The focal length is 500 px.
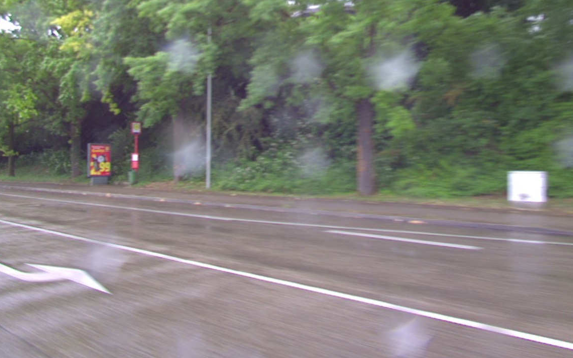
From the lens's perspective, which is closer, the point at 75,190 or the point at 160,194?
the point at 160,194

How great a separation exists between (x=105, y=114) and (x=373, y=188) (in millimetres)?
23510

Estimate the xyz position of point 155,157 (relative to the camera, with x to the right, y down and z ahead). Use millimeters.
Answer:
(-7853, -1263, 30610)

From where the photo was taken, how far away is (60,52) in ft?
84.1

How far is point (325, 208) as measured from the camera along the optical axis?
1516cm

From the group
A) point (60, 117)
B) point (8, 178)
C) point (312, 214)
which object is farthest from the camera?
point (8, 178)

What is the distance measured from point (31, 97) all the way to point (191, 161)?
8.87 metres

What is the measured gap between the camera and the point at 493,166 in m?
15.9

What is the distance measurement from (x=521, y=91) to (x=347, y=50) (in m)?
6.01

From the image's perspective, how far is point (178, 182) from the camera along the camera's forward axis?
24.7 m

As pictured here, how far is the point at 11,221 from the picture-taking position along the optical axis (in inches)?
485

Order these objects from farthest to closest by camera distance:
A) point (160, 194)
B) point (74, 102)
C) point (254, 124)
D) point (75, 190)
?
point (74, 102) → point (75, 190) → point (254, 124) → point (160, 194)

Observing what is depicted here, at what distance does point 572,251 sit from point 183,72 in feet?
40.8

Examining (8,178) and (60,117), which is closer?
(60,117)

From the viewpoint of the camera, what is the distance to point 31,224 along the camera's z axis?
11979 millimetres

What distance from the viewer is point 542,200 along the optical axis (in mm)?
12798

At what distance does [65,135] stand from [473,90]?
84.1ft

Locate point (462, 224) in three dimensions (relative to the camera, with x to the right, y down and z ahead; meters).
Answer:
(4.09, 1.02, 11.58)

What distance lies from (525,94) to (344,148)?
771 cm

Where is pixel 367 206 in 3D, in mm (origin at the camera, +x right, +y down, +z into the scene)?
(2461, 801, 15216)

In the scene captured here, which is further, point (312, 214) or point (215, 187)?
point (215, 187)

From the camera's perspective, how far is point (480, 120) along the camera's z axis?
645 inches

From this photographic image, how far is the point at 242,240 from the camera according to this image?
81.2ft
